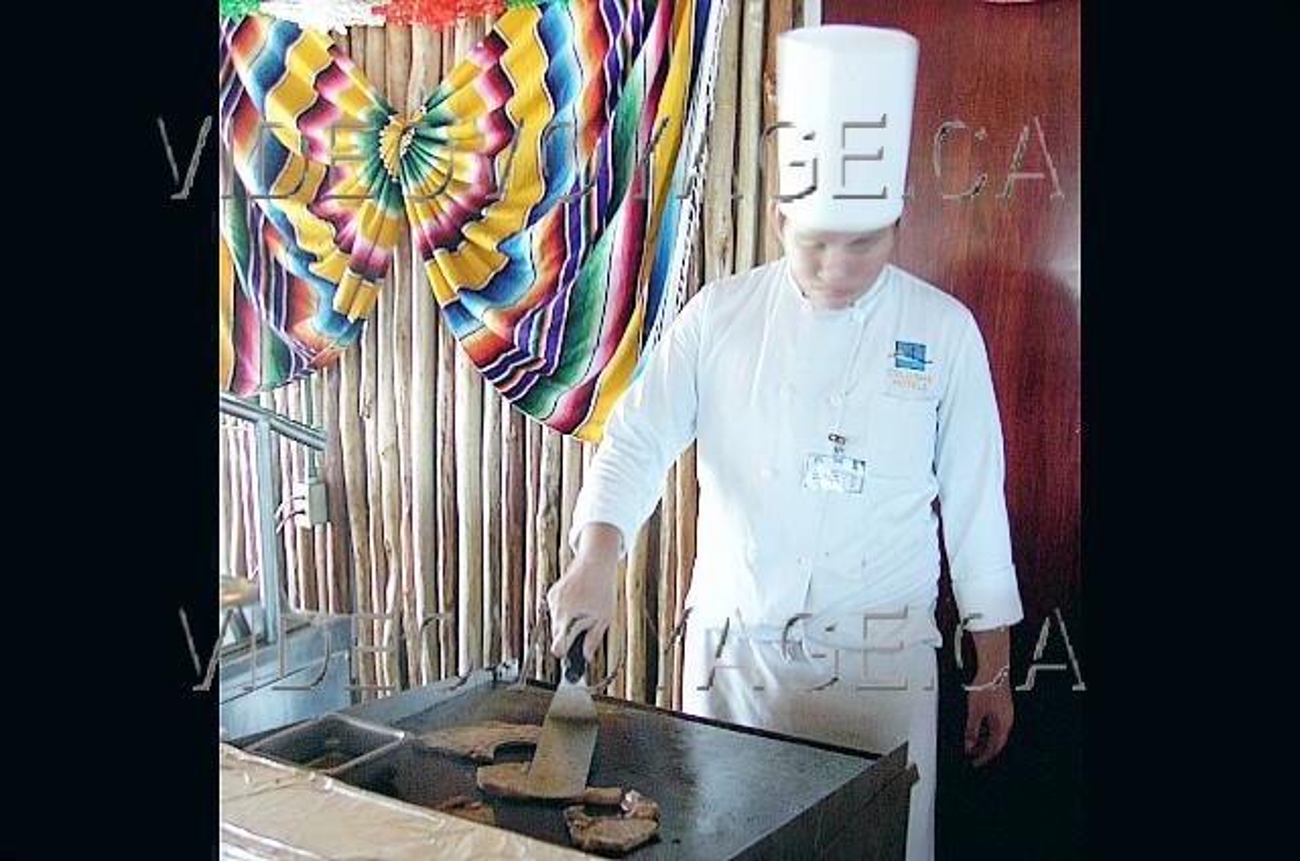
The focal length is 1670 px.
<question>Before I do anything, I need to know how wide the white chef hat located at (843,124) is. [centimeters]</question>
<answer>18.4 cm.</answer>
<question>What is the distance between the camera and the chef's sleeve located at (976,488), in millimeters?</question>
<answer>2388 mm.</answer>
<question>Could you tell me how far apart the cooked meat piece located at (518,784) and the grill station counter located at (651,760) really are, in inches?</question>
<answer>8.0 in.</answer>
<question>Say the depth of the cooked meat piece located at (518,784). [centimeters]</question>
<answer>218.9 cm.</answer>
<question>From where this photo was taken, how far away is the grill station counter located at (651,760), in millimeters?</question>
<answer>2292 mm.</answer>
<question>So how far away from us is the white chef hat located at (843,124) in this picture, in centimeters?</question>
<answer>229.2 cm.</answer>
